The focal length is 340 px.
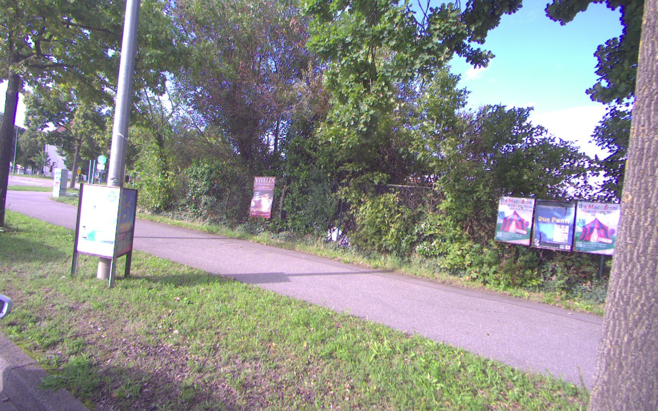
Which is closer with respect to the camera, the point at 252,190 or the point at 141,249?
the point at 141,249

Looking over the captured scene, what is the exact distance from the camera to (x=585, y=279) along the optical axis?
6.96m

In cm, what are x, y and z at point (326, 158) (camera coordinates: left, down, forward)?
(10, -142, 892)

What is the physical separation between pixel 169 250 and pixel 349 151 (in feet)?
15.0

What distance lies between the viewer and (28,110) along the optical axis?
2584cm

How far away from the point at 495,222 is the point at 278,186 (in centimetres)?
588

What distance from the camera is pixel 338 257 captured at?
809cm

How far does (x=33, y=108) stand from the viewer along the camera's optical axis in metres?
26.1

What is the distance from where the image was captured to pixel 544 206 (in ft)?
20.7

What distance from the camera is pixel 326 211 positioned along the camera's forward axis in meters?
8.78

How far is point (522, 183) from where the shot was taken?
7.14 metres

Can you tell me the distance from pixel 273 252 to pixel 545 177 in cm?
600

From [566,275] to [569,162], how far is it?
2161 millimetres

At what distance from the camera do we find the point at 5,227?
706cm

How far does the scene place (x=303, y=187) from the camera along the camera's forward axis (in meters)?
9.51

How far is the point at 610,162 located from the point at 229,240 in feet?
29.4

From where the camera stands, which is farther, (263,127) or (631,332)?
(263,127)

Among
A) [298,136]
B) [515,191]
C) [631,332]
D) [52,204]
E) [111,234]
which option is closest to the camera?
[111,234]

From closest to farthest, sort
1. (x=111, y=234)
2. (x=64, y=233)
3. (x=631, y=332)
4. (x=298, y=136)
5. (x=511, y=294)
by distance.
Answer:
(x=111, y=234)
(x=631, y=332)
(x=511, y=294)
(x=64, y=233)
(x=298, y=136)

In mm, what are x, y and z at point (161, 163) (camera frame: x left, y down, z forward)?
(6125, -1772, 12278)

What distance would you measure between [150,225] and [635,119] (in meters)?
11.8

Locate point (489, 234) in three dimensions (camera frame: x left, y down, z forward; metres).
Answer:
(-3.61, 0.43, 7.66)

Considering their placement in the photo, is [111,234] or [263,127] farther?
[263,127]
